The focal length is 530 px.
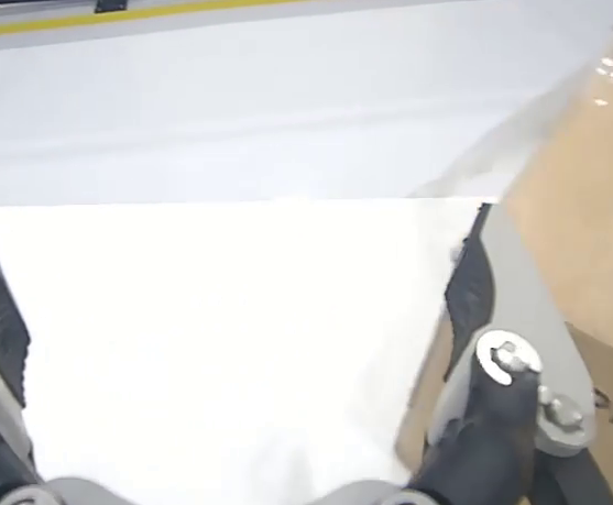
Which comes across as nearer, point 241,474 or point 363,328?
point 241,474

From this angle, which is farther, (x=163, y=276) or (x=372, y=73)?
(x=372, y=73)

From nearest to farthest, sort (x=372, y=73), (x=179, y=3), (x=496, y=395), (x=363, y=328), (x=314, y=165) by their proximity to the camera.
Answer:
(x=496, y=395)
(x=363, y=328)
(x=314, y=165)
(x=372, y=73)
(x=179, y=3)

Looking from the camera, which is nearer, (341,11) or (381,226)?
(381,226)

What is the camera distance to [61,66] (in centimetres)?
168.0

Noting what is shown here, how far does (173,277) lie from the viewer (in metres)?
0.378

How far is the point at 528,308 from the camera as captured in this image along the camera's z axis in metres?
0.103

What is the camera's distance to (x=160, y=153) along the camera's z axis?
4.609 ft

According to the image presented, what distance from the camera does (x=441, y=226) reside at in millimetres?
417

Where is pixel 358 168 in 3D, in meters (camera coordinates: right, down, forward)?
(0.134, -0.218, 1.391)

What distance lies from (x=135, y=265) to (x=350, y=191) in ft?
3.265

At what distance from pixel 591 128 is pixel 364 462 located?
201 mm

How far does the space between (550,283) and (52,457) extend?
0.269 metres

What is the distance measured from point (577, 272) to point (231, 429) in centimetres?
20.7

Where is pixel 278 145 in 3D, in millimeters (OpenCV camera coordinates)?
(-71, -295, 1443)

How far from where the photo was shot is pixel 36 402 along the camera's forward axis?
0.313 meters

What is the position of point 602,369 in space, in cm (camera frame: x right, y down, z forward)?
(8.6, 3.4, 17.3)

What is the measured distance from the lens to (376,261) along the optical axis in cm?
39.3

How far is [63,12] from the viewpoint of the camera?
1.948m

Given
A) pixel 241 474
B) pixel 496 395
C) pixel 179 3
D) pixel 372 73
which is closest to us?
pixel 496 395

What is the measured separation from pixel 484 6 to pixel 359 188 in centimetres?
116.1

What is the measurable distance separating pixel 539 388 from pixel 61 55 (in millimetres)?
2016

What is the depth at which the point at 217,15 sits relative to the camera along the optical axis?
195.7 cm
